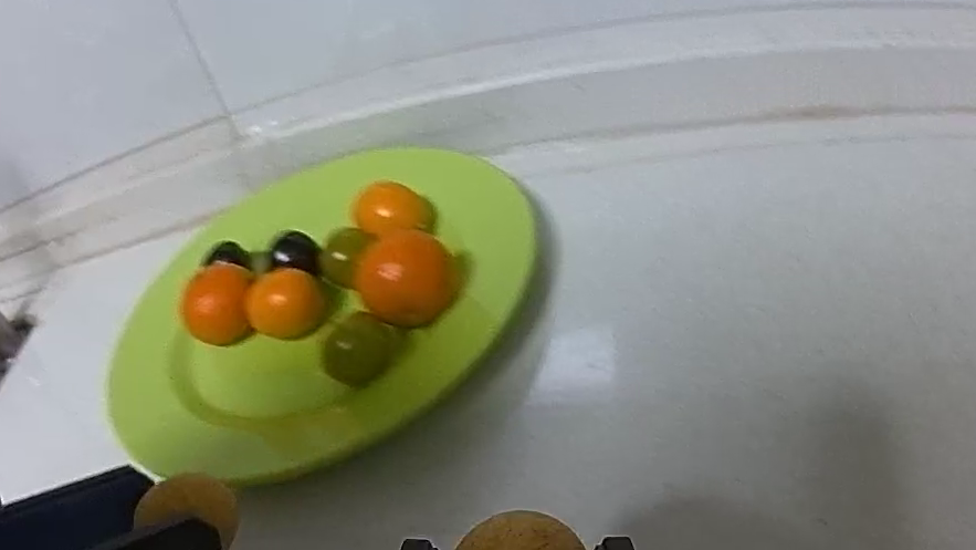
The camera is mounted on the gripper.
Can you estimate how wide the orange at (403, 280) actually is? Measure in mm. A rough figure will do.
38 millimeters
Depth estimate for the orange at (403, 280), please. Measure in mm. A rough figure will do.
257 millimeters
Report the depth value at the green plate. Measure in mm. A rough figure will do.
271 millimeters
